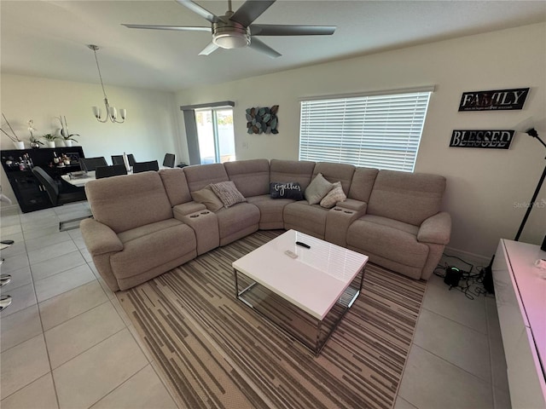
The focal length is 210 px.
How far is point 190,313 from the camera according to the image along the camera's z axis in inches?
69.9

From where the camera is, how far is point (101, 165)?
4.03m

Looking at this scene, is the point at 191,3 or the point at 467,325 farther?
the point at 467,325

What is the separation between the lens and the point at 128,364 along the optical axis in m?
1.40

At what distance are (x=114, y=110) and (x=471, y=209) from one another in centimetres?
554

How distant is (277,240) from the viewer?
2.14 metres

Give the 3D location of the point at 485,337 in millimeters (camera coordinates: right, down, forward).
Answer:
(1606, 1008, 1565)

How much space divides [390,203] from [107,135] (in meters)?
6.00

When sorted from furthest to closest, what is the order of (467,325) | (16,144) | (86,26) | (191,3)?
(16,144) > (86,26) > (467,325) > (191,3)

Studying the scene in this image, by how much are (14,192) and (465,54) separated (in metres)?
7.08

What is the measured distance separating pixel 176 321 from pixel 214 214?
4.10 ft

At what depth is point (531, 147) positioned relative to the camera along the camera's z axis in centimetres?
203

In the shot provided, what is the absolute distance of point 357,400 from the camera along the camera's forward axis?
121 cm

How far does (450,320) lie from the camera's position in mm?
1711

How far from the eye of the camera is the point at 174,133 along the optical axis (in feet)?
20.0

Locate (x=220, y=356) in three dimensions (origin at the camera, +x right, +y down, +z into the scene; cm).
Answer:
(-36, 106, 144)

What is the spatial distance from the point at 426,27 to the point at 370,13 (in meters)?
0.66

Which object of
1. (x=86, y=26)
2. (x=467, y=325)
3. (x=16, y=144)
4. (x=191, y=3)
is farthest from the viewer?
(x=16, y=144)

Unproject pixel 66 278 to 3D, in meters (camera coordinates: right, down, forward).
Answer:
(-2.21, 0.79, 2.22)

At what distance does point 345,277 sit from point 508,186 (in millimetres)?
2143

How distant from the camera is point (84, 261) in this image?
2502mm

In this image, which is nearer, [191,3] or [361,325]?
[191,3]

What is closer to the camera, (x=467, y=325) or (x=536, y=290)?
(x=536, y=290)
